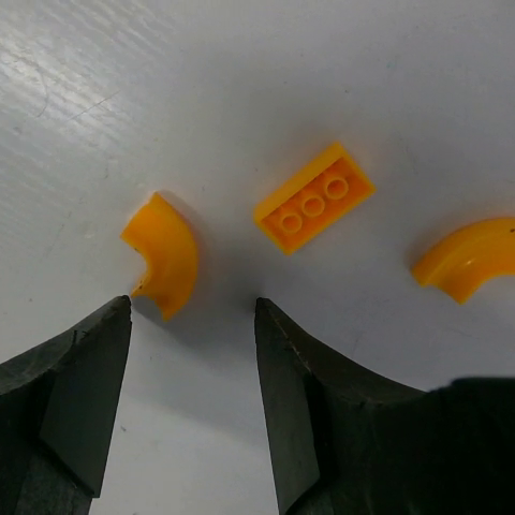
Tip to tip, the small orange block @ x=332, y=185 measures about 3 cm.
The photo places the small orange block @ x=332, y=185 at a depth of 12 cm.
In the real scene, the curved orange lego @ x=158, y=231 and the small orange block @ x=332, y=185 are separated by 5 cm, point to point.
